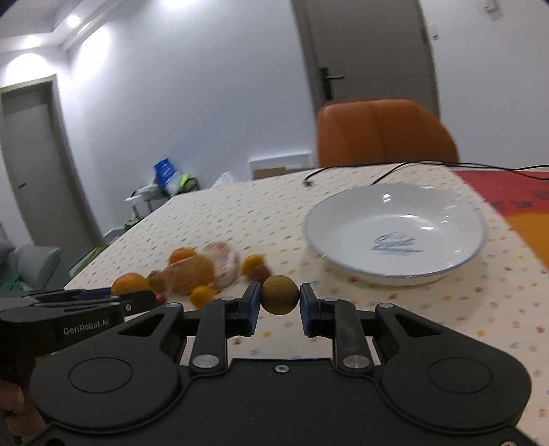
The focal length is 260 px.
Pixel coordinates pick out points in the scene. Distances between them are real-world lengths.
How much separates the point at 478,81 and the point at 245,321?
1436 millimetres

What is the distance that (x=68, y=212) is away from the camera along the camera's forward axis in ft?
6.669

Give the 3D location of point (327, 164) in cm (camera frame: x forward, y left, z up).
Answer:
(62.2, -11.4, 15.8)

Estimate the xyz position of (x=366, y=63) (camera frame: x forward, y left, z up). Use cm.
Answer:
(137.5, -55.6, 107.9)

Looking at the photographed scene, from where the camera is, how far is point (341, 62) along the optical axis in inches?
55.39

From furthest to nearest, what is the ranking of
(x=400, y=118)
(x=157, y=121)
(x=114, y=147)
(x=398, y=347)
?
(x=114, y=147) > (x=157, y=121) > (x=400, y=118) > (x=398, y=347)

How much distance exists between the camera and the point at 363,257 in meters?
0.268

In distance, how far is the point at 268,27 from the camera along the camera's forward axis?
135.9cm

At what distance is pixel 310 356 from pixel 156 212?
0.534m

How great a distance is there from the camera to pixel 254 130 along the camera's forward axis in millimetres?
1741

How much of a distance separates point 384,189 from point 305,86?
58.59 inches

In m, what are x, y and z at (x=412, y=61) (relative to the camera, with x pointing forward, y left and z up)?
(1.292, -0.873, 1.111)

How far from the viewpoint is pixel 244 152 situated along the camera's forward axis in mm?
1830

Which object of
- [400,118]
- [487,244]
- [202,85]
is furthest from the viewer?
[202,85]

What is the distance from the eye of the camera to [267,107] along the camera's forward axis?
1.649 meters

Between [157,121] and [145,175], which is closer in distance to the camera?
[157,121]

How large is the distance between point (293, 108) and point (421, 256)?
161.3 cm

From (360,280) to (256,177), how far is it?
168.2 centimetres

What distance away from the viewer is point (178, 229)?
1.488 feet

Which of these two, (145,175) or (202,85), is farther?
(145,175)

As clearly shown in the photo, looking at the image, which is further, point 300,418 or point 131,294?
point 131,294

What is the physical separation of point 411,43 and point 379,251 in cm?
175.9

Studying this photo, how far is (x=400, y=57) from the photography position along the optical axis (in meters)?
1.299
